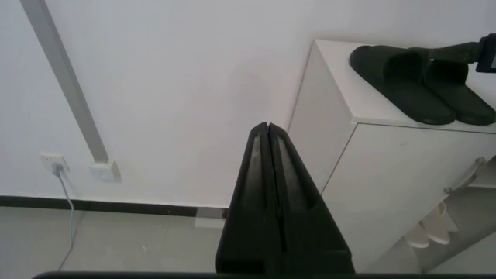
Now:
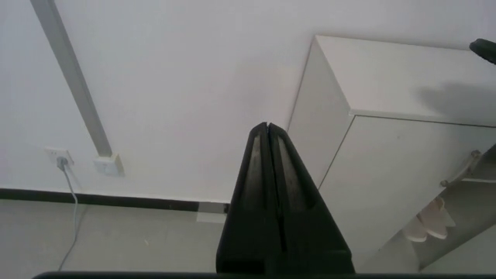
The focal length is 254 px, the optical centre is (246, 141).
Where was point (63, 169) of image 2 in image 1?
[58, 175]
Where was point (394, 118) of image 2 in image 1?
[398, 126]
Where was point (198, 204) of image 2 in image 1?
[196, 209]
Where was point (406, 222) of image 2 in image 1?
[409, 228]
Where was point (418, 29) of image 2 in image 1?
[419, 32]
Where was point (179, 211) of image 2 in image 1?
[177, 216]
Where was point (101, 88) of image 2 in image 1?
[96, 93]
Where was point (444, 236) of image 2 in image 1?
[446, 241]
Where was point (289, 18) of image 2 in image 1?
[288, 22]
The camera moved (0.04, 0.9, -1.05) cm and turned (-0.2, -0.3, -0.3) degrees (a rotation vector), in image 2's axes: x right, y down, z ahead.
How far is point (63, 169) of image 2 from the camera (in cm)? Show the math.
Match in image 1: (58, 175)
Lens distortion: small
Without the rotation = (58, 175) rotated by (0.2, 0.3, 0.3) degrees = (60, 173)
Shift in y = 173 − 169 = 4 px, too small to triangulate
Depth ≈ 70.6 cm
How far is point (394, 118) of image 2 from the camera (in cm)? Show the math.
Match in image 1: (398, 126)
Lens distortion: small
Without the rotation = (398, 126) rotated by (0.2, 0.3, 0.3) degrees = (400, 126)
Shift in y = 126 − 118 = 8 px, too small to triangulate
Depth ≈ 28.9 cm
